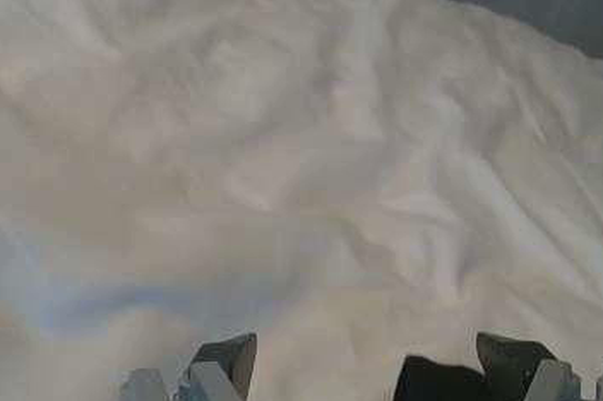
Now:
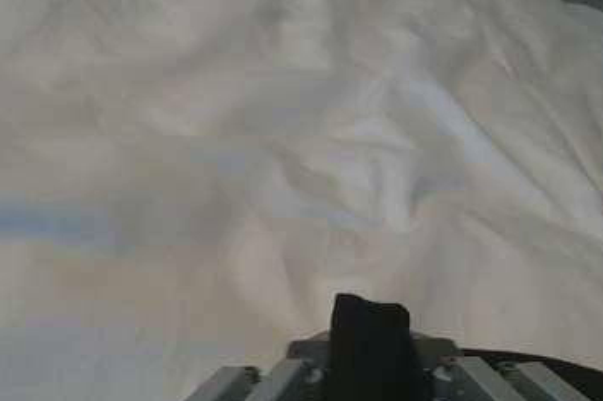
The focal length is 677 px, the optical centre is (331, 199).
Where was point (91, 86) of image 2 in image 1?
[177, 158]
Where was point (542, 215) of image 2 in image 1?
[576, 292]
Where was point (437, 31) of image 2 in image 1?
[475, 97]
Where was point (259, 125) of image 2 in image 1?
[322, 198]
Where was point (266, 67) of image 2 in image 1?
[324, 137]
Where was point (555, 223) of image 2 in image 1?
[589, 301]
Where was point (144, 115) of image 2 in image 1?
[224, 187]
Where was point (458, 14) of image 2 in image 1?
[494, 79]
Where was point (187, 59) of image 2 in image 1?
[255, 129]
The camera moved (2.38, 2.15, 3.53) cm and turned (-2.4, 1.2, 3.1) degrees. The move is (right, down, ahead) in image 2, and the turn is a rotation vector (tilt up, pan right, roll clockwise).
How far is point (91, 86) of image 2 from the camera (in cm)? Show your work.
Match in image 1: (177, 158)
Lens distortion: small
Without the rotation = (177, 158) rotated by (2.4, -1.2, -3.1) degrees = (159, 138)
Parallax in x = 159 - 91 = 68 px
Pixels from centre = 159 - 331 = -172 px
Depth = (focal length * move right - pixels from centre * move ahead) / parallax = (677 * 2.38 - (-172) * 3.53) / 68 = (1611.26 - (-607.16)) / 68 = 2218.42 / 68 = 32.6 cm
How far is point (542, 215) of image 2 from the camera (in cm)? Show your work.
Match in image 1: (576, 292)
Lens distortion: small
Without the rotation = (576, 292) rotated by (2.4, -1.2, -3.1) degrees = (563, 250)
Parallax in y = 250 - 215 = 35 px
Pixels from centre = 250 - 199 = 51 px
Depth = (focal length * move down - pixels from centre * move ahead) / parallax = (677 * 2.15 - 51 * 3.53) / 35 = (1455.55 - 180.03) / 35 = 1275.52 / 35 = 36.4 cm
